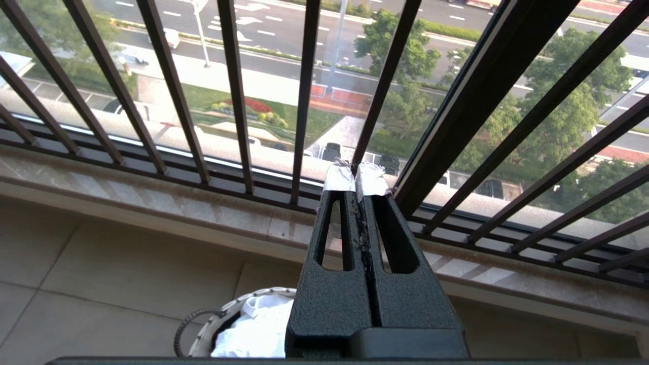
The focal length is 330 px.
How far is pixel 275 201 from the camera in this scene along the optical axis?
0.758 meters

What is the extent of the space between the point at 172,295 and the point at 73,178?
0.387 metres

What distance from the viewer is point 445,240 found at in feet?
2.507

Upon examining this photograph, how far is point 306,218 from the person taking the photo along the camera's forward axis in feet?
2.601

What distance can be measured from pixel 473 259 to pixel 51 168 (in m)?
1.070

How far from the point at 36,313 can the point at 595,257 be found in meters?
1.418

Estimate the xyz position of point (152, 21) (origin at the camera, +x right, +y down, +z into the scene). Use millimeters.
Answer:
(-245, -230, 441)

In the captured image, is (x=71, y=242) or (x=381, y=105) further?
(x=71, y=242)

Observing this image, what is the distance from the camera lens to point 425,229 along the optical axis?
757mm

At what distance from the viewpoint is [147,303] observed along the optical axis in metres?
0.861

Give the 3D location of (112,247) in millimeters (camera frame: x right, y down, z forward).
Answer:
(-622, 169, 916)

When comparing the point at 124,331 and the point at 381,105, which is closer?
the point at 381,105

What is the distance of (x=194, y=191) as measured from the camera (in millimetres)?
791

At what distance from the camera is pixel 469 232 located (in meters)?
0.767

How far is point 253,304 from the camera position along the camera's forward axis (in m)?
0.670

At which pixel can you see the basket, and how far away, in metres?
(238,308), 0.666 metres

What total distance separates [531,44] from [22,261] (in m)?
1.260
